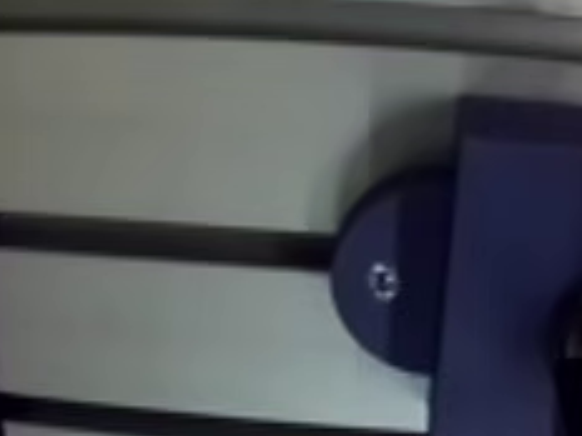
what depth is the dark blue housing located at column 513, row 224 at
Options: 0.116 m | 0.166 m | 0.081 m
0.166 m
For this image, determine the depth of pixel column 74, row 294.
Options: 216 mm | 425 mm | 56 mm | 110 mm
216 mm
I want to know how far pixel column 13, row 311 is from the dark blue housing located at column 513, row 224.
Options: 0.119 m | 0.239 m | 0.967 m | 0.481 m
0.119 m
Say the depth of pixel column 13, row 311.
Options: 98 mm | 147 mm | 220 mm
220 mm
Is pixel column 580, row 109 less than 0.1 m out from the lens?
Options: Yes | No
No
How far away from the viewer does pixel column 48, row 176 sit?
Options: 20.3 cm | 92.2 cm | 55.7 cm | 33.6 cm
20.3 cm
